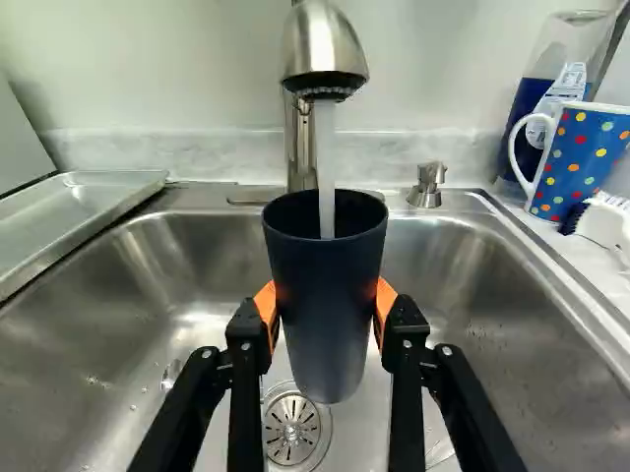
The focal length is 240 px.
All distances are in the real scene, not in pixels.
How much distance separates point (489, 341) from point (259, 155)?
46.0 cm

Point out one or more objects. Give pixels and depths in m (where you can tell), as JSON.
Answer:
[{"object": "shallow metal tray", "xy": [83, 201], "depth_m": 0.409}, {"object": "basin", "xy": [89, 325], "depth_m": 0.294}, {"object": "small metal pump", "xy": [426, 186], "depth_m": 0.356}, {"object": "faucet", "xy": [325, 45]}, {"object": "brush", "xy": [595, 222], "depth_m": 0.287}, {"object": "bottle", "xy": [532, 97], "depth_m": 0.320}]

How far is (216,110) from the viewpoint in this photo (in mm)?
411

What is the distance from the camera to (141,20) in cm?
34.5

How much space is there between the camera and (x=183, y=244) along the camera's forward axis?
0.39 meters

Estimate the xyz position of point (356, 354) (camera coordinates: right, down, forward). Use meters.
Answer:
(0.020, 0.068, 0.146)

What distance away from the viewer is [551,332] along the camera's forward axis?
0.22 metres

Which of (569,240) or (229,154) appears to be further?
(229,154)

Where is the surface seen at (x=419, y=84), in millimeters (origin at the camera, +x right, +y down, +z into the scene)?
(153, -258, 374)

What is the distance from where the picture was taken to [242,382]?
0.11m

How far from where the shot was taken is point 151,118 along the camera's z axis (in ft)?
1.37

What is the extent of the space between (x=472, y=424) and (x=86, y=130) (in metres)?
0.66

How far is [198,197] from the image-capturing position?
1.329 feet

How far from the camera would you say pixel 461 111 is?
0.39m

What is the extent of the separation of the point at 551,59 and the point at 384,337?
464mm

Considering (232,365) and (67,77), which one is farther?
(67,77)

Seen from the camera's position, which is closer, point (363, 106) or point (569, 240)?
point (569, 240)

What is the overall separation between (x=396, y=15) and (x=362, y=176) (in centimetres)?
23.2
